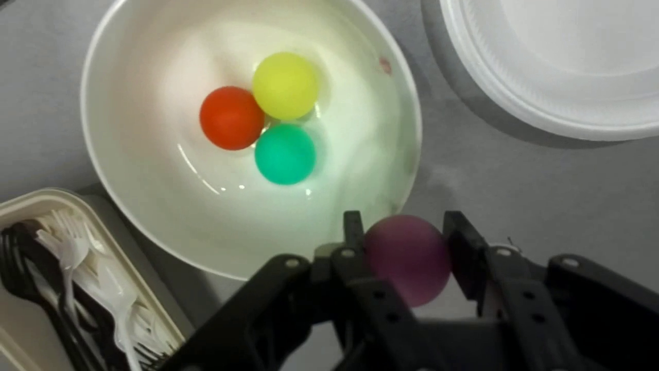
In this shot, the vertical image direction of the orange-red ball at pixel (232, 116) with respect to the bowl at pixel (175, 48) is down.
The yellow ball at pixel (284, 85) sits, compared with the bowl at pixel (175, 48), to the right in the photo.
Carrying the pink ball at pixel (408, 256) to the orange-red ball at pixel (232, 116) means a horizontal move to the left in the frame.
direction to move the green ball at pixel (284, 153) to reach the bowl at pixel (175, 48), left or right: left
